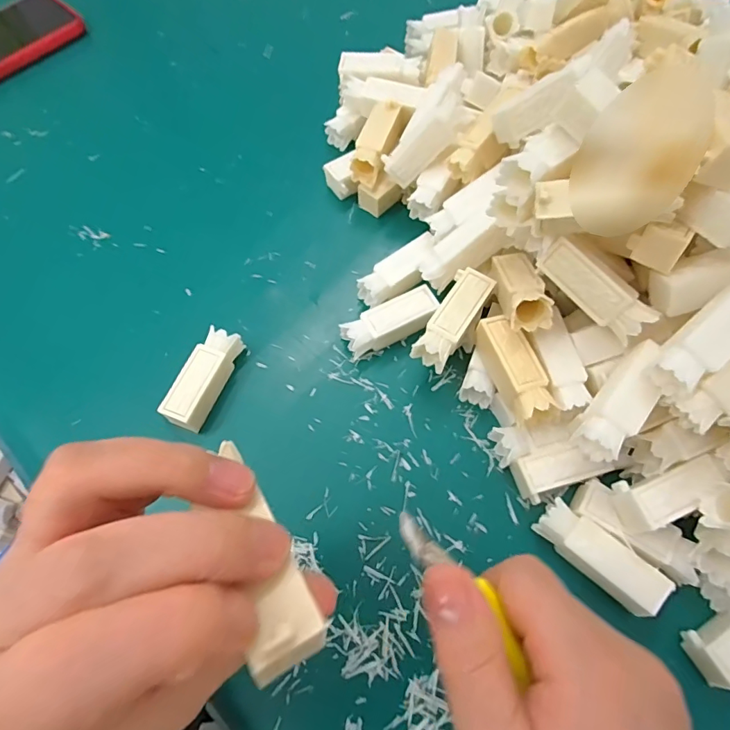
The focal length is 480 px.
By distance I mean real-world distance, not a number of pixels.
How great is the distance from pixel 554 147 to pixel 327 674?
0.921 ft

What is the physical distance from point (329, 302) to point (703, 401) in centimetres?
21.3

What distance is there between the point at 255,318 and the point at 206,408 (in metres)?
0.069

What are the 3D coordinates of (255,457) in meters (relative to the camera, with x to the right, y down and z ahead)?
(-0.064, 0.054, 0.279)

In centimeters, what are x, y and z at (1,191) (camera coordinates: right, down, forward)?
(-28.2, -13.4, 37.3)

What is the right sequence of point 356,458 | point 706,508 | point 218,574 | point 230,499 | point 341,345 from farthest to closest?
point 341,345
point 356,458
point 706,508
point 230,499
point 218,574

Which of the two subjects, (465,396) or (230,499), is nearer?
(230,499)

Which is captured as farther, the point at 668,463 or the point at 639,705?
the point at 668,463

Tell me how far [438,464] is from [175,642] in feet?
0.649

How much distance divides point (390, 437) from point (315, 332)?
0.278 ft

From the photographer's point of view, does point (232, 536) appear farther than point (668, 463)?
No

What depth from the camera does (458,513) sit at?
0.862ft

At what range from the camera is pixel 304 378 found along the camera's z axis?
298mm

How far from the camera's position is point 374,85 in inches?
13.78

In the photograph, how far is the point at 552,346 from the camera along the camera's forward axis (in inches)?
10.40

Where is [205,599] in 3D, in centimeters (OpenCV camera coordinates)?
(-3.4, 4.9, 10.1)

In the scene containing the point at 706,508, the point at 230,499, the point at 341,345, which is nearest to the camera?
the point at 230,499

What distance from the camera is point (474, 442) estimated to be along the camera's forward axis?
10.97 inches

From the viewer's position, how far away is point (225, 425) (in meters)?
0.288

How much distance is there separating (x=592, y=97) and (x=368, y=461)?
0.212m

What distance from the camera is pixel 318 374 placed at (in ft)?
0.982

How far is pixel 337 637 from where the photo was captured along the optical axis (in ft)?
0.785

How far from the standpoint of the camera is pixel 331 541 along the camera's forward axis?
25.8 centimetres
